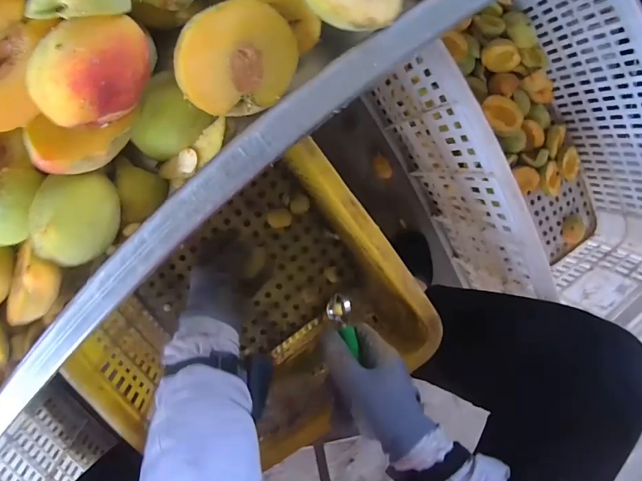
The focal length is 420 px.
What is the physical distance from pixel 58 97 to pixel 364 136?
519 millimetres

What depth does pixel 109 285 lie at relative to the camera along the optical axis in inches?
8.12

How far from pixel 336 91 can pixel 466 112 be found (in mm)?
231

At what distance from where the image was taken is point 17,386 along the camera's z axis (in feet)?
0.685

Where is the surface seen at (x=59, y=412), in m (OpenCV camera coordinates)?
(-0.474, 0.299, 0.611)

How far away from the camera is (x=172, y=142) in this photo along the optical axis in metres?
0.227

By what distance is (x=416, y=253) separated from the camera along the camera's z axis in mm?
690

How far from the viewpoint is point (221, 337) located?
15.71 inches

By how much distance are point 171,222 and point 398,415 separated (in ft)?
0.850

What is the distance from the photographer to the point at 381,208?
2.169ft

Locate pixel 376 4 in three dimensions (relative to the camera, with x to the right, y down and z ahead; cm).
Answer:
(3.1, -12.6, 19.7)

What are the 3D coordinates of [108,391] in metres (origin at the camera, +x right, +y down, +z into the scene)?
(-0.238, 0.164, 0.408)

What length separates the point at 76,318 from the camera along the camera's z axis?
207 mm

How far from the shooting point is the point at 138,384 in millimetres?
476

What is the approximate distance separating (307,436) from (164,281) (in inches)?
13.55

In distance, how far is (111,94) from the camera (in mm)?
170

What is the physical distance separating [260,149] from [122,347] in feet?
1.357

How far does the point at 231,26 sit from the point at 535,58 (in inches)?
24.82
